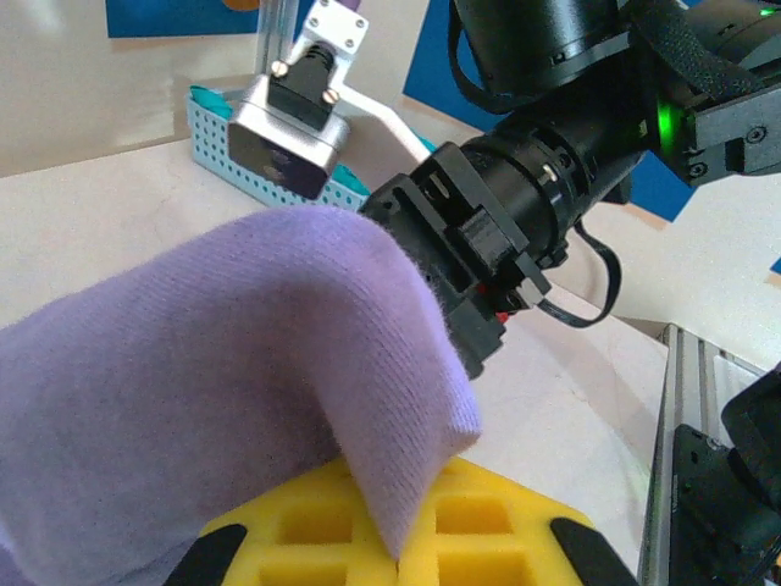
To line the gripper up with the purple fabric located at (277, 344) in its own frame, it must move 0.034 metres up.
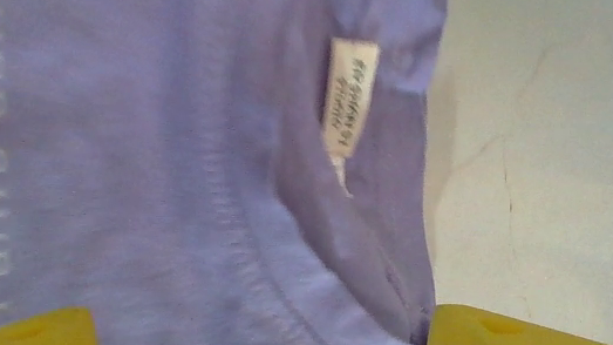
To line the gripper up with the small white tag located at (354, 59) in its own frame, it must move 0.035 metres up.
